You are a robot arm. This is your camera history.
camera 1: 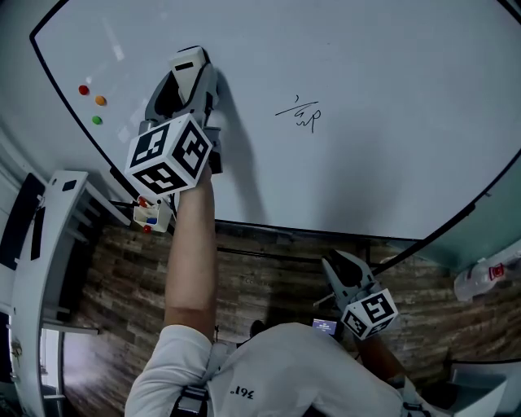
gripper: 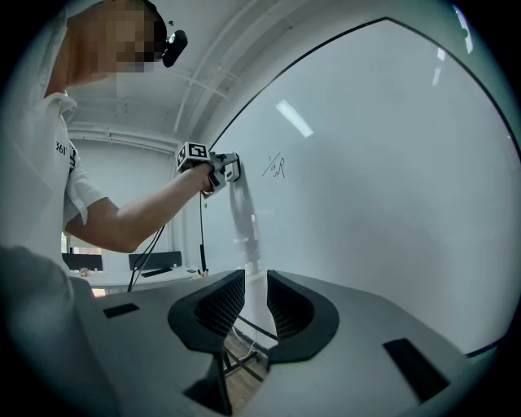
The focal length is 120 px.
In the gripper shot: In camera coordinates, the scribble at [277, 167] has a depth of 33.0 cm.
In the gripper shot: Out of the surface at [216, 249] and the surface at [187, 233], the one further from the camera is the surface at [187, 233].
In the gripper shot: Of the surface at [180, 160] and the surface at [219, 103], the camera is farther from the surface at [219, 103].
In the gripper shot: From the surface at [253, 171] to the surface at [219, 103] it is 236.9 cm.
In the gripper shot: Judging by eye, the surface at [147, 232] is 21.8 cm from the camera.
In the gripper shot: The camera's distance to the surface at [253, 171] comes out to 40.5 cm.
